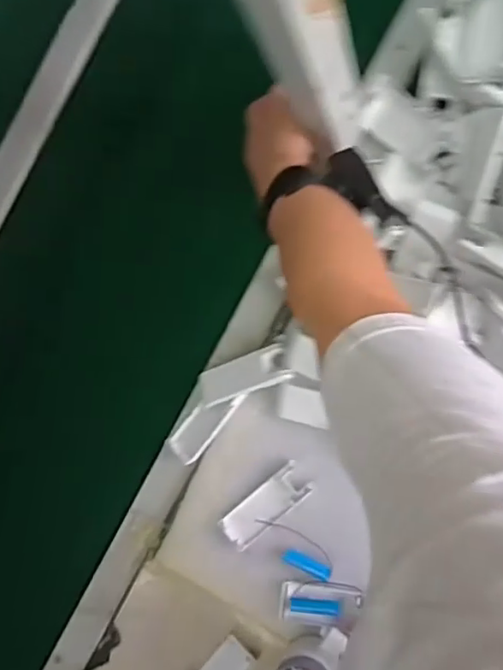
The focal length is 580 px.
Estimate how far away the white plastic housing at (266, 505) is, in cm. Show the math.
Edge pixels: (232, 544), (308, 480)
True size ≈ 10.3 cm
Size in pixels = √((308 - 232)² + (544 - 480)²) = 99 px
Depth = focal length · true size / size in pixels = 580 · 10.3 / 99 = 60.3 cm
